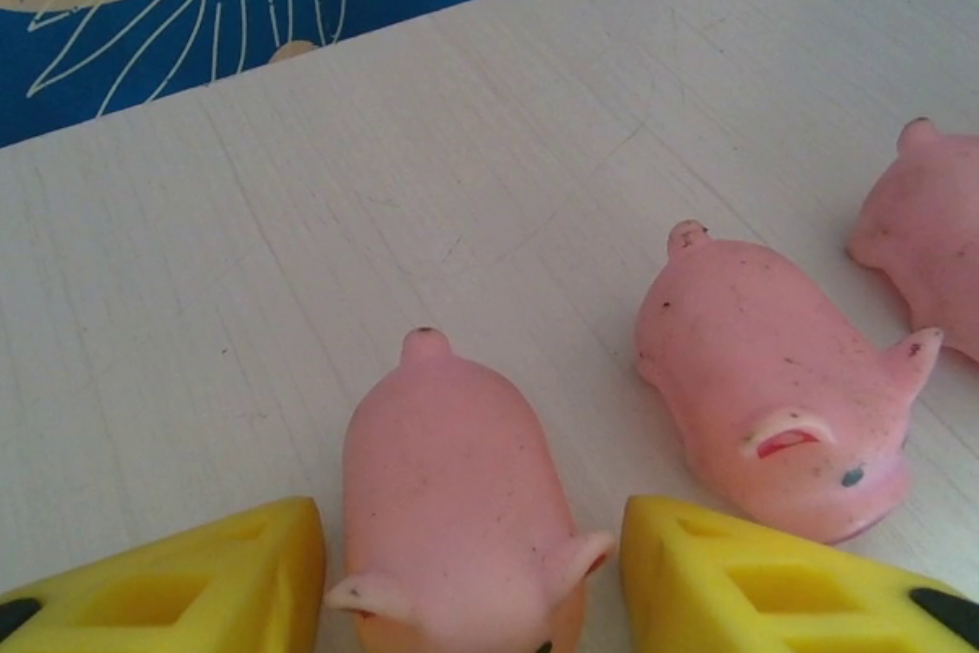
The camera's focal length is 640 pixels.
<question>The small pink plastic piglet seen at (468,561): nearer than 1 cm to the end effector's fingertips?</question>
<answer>nope</answer>
